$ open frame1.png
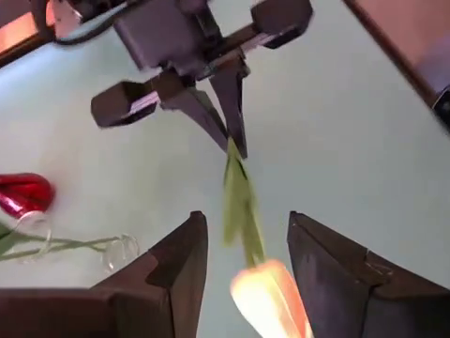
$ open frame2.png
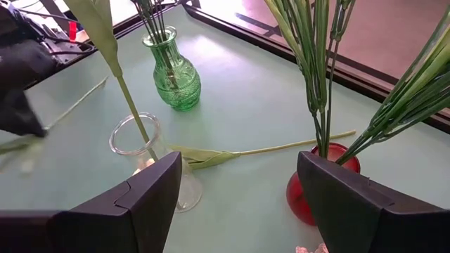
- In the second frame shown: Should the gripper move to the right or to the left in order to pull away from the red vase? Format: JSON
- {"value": "left"}
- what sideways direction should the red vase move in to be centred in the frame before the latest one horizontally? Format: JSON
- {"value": "right"}
